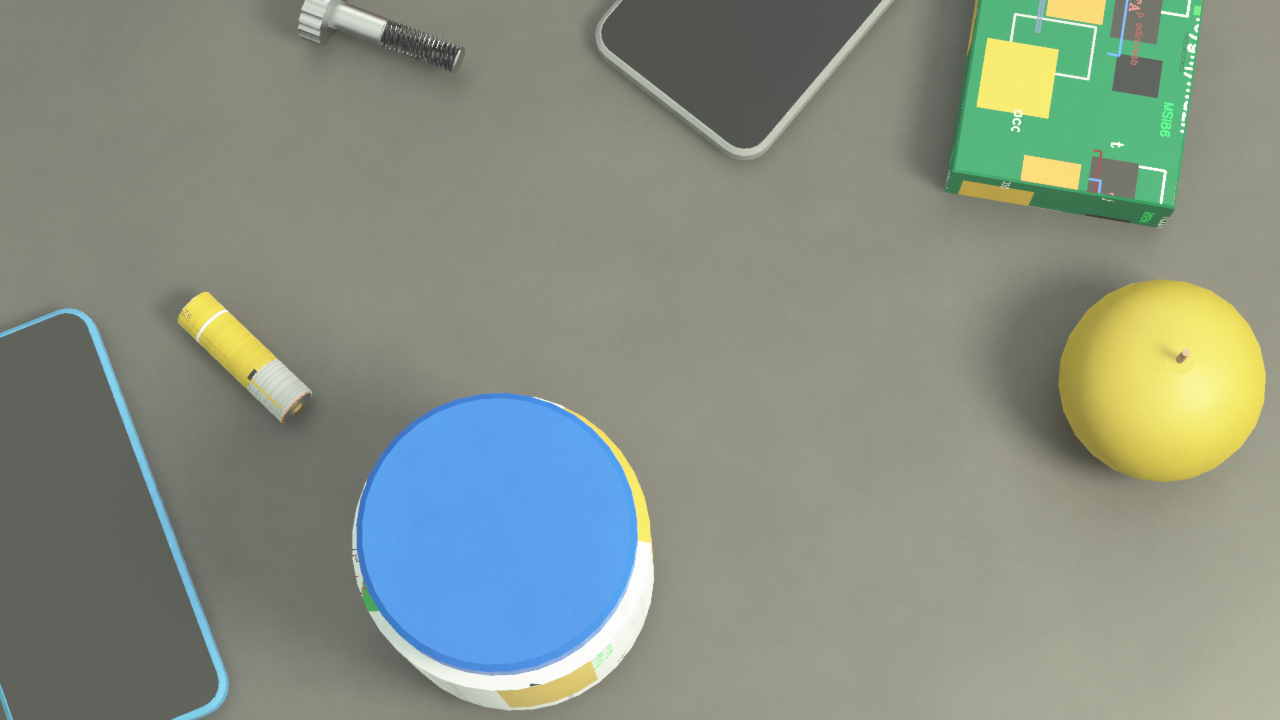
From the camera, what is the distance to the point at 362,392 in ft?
2.680

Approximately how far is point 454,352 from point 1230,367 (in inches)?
9.95

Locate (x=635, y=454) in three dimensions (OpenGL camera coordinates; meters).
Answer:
(-0.001, -0.031, -0.810)

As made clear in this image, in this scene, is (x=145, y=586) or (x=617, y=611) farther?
(x=145, y=586)

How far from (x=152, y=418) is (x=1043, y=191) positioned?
0.305m

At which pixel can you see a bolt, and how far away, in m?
(375, 31), 0.828 m

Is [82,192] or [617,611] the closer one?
[617,611]

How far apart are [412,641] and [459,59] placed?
0.222 m

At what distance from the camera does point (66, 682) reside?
31.06 inches

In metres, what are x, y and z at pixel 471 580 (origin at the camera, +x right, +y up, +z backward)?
(-0.049, -0.064, -0.705)

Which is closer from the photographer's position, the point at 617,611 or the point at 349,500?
the point at 617,611

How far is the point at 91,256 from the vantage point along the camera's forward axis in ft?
2.720

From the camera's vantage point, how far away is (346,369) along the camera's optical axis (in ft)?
2.686

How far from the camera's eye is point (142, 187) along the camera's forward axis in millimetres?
834

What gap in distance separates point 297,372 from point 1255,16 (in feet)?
1.144

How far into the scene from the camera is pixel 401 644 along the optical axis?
28.31 inches

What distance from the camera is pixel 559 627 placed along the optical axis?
27.61 inches

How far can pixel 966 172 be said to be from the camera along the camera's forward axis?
31.68 inches

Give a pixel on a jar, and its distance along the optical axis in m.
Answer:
(505, 550), 0.706 m
